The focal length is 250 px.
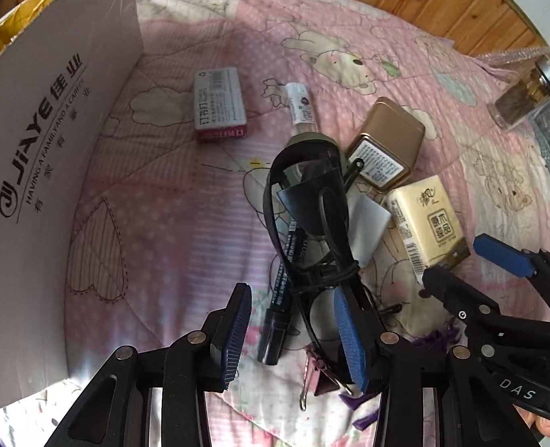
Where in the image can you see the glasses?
[314, 216]

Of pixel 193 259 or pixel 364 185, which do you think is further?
pixel 364 185

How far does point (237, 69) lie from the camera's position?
19.8 cm

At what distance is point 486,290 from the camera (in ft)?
0.591

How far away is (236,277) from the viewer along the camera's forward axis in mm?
149

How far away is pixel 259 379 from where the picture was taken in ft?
0.433

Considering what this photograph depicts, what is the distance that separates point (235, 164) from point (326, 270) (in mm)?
95

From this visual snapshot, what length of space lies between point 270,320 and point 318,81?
0.695ft

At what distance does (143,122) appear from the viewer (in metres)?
0.168

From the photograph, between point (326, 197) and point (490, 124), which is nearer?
point (326, 197)

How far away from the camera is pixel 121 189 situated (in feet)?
0.496

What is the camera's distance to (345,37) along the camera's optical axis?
0.824ft

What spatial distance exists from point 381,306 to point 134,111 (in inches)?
9.66

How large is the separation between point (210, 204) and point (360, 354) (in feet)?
0.412

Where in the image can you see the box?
(51, 183)

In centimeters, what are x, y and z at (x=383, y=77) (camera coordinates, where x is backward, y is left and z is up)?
(-23.8, -12.5, 17.3)

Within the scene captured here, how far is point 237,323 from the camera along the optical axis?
0.091 meters

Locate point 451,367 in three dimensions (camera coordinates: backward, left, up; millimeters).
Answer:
(-54, -55, -46)

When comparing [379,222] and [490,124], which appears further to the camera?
[490,124]
